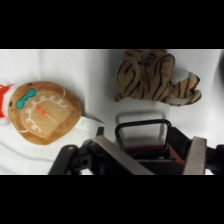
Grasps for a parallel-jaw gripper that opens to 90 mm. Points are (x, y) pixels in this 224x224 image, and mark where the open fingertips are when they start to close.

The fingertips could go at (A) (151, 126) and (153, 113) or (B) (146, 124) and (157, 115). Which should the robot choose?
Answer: A

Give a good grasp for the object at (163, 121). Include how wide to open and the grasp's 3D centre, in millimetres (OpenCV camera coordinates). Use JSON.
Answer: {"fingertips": [[149, 113], [149, 128]], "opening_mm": 32, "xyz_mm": [75, 14, 245]}

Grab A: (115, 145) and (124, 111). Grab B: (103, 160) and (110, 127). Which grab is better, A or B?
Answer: A

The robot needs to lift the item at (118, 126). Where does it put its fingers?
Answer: [[113, 120], [127, 131]]

